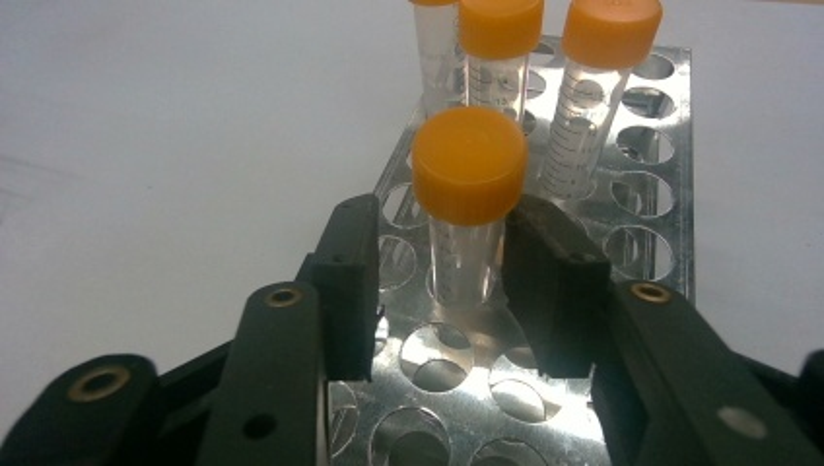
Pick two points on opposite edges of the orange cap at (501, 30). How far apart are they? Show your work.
True size ≈ 1.9 cm
Opposite edges: (461, 30), (539, 30)
Size in pixels = 539 − 461 = 78 px
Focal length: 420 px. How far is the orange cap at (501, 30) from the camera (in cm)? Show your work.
Depth = focal length × true size / size in pixels = 420 × 1.9 / 78 = 10.2 cm
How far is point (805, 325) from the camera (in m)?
0.182
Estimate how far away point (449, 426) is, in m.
0.100
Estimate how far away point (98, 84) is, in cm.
32.7
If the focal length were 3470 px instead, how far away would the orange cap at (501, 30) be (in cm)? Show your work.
Depth = focal length × true size / size in pixels = 3470 × 1.9 / 78 = 84.5 cm
